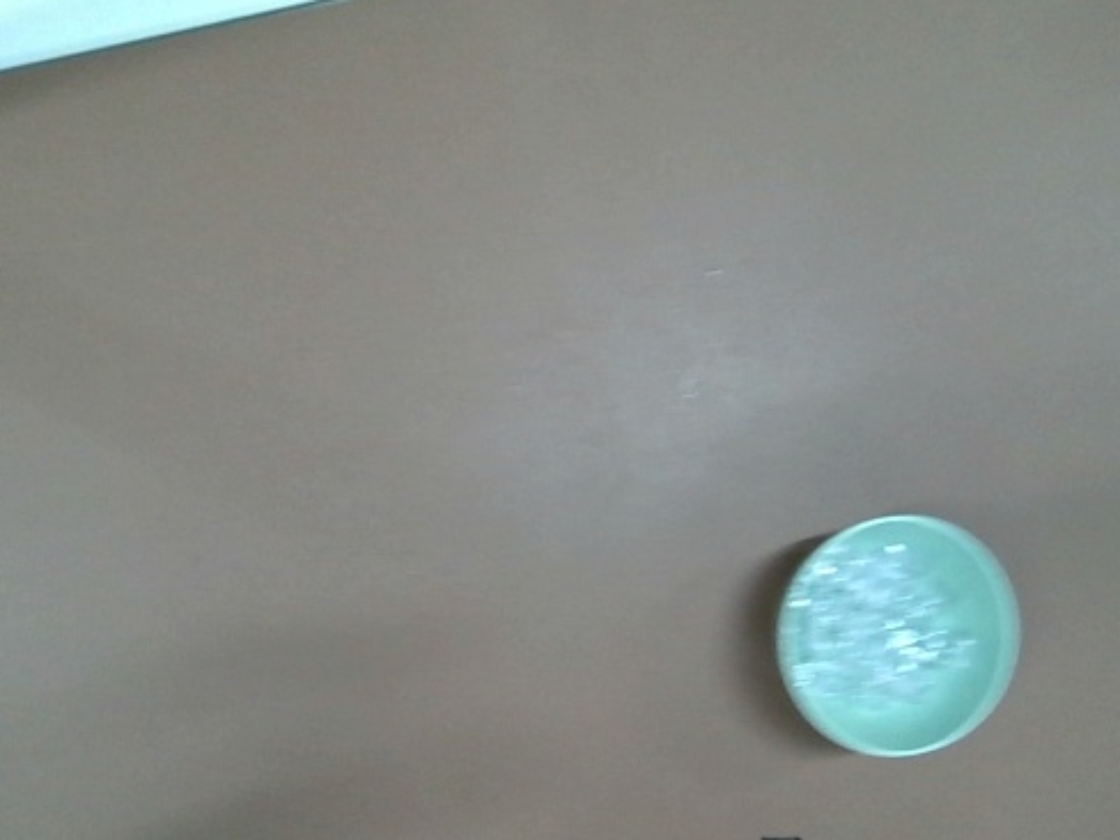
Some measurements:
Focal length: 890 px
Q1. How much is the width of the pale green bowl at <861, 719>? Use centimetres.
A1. 13.7 centimetres

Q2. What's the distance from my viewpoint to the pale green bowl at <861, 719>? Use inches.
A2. 20.5 inches

